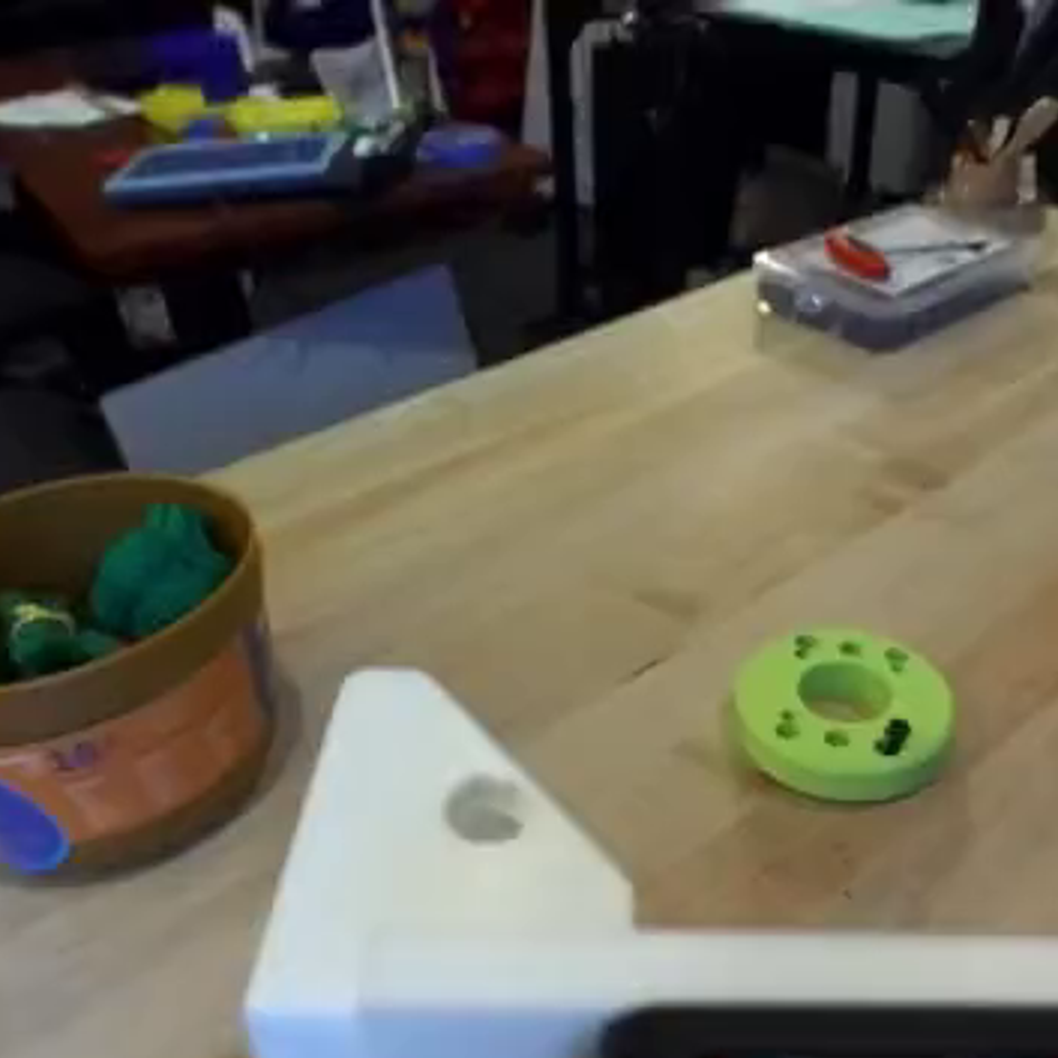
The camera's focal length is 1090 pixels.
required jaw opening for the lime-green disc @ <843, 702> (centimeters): 9
